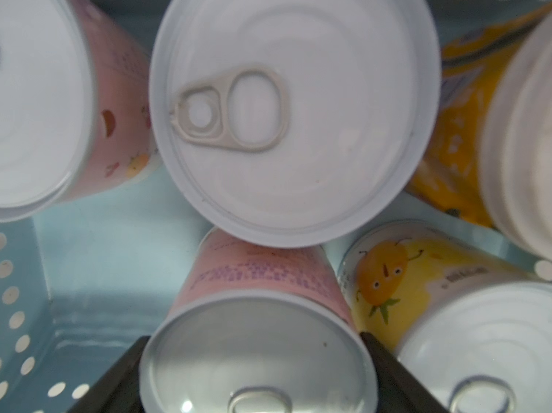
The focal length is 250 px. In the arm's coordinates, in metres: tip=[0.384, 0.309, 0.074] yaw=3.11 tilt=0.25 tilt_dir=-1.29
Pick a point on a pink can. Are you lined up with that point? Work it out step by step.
Pink can: pixel (255, 358)
Where the gripper would land: (254, 347)
Offset right in the image ≈ 0.003 m
Offset up in the image ≈ 0.015 m, ignoring height (the point only appears below the landing spot because of the viewpoint)
Image right, in the arm's axes = (cos(yaw), sin(yaw)) = (cos(3.11), sin(3.11)) = (-1.000, 0.032)
Image up, in the arm's axes = (-sin(yaw), cos(yaw)) = (-0.032, -1.000)
Move = offset right * image right + offset up * image up = 0.003 * (-1.000, 0.032) + 0.015 * (-0.032, -1.000) = (-0.003, -0.015) m
New position = tip + move = (0.384, 0.309) + (-0.003, -0.015) = (0.381, 0.294) m
Length of the move = sqrt((-0.003)^2 + (-0.015)^2) = 0.015 m
Lined up (within 0.02 m)? 0.015 < 0.02, so yes
